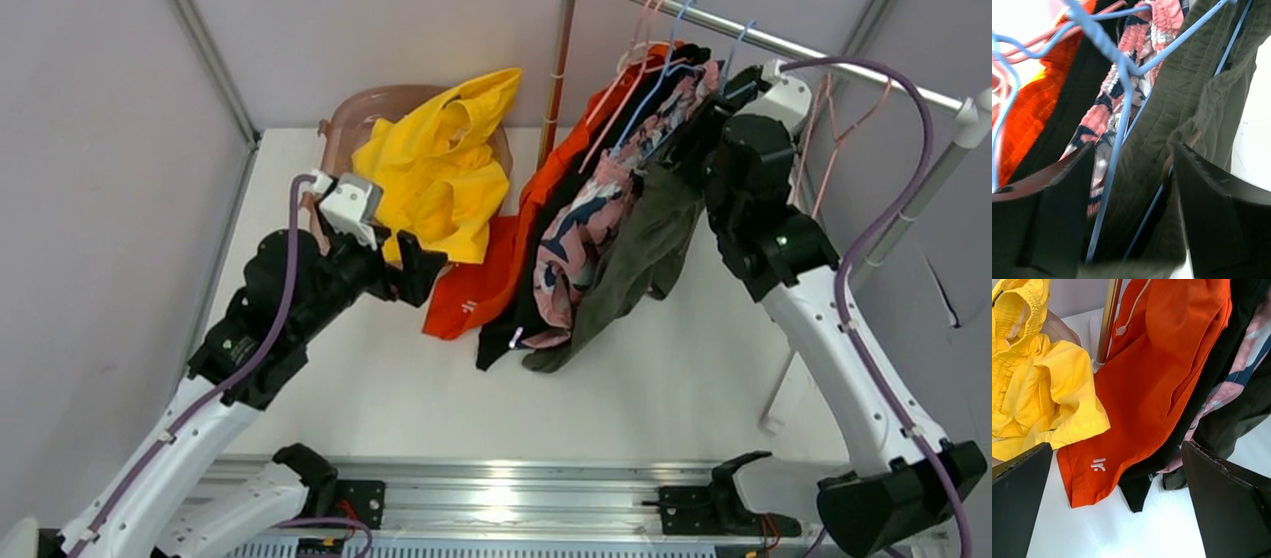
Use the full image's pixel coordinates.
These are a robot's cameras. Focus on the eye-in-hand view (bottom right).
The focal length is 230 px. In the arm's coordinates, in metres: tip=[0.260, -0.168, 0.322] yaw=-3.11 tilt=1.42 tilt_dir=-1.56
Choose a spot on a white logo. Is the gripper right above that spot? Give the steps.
White logo: at (1098, 465)
Spot straight below the gripper: (1094, 513)
Gap right in the picture ~ 0.005 m
Gap up in the picture ~ 0.089 m
Picture right, in the arm's axes = (cos(yaw), sin(yaw)) = (cos(-3.11), sin(-3.11)) = (-1.000, -0.032)
Picture up, in the arm's axes = (-sin(yaw), cos(yaw)) = (0.032, -1.000)
Move = gap right * picture right + gap up * picture up = 0.005 * (-1.000, -0.032) + 0.089 * (0.032, -1.000) = (-0.002, -0.089) m
Goal = tip + move = (0.260, -0.168) + (-0.002, -0.089) = (0.258, -0.257) m
Length of the move = sqrt((-0.002)**2 + (-0.089)**2) = 0.089 m
Lined up (within 0.02 m)? 0.089 >= 0.02, so no
